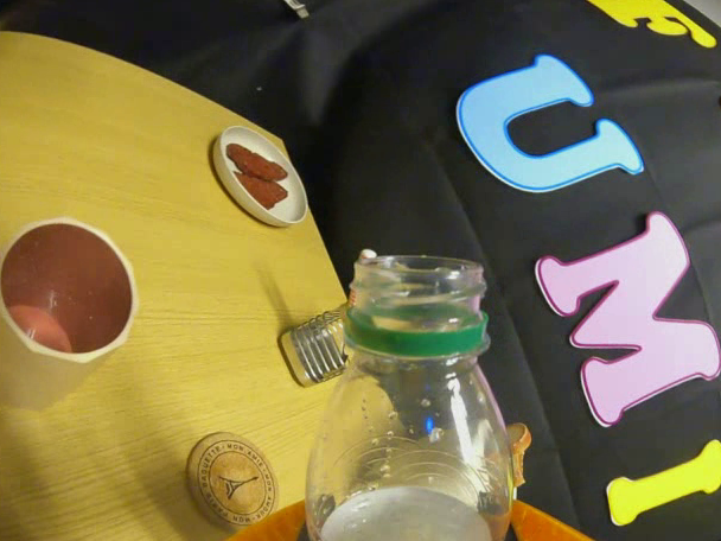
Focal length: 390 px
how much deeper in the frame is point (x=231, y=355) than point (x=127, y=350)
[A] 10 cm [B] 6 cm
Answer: A
